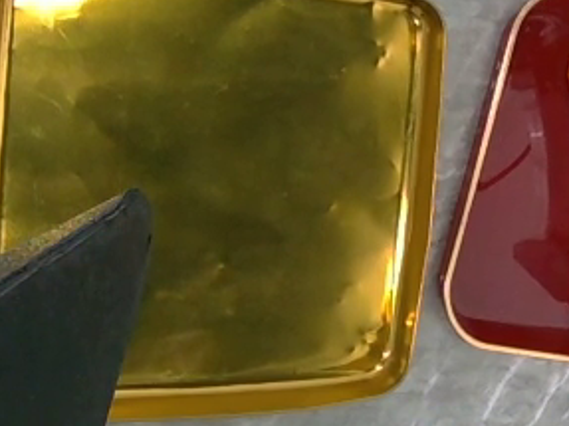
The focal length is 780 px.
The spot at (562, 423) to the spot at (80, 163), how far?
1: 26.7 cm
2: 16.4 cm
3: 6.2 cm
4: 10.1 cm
1: 26.7 cm
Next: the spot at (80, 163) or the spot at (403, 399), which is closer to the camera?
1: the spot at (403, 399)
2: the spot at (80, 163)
2: the spot at (80, 163)
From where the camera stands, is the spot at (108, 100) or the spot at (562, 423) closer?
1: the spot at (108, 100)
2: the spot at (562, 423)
1: the spot at (108, 100)
